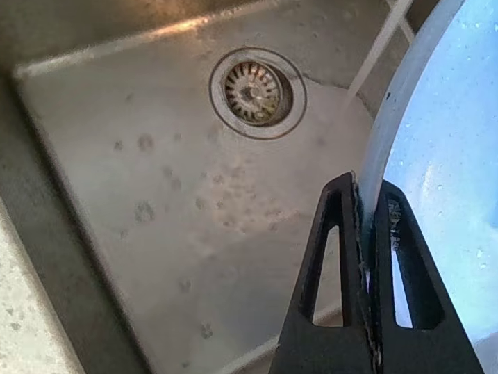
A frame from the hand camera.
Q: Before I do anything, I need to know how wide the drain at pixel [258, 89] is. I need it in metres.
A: ~0.113 m
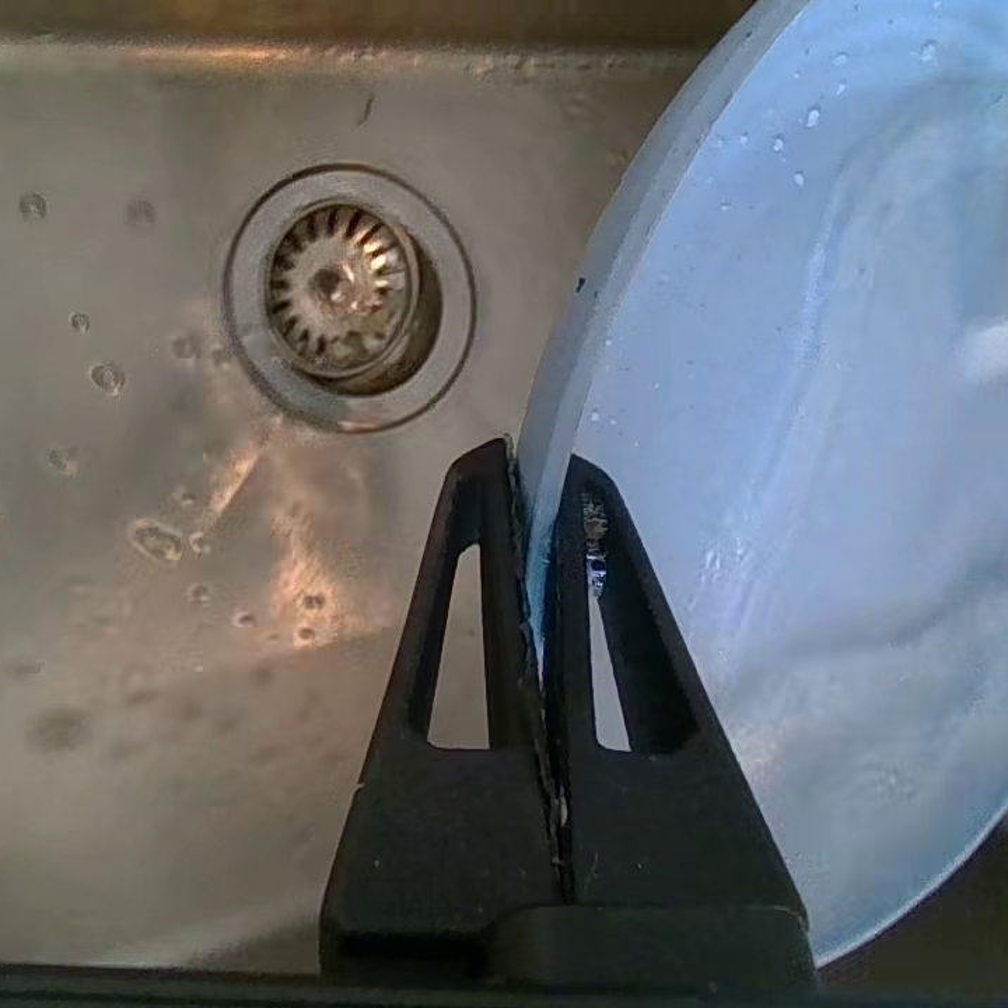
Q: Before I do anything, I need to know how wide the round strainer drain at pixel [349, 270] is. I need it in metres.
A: ~0.109 m
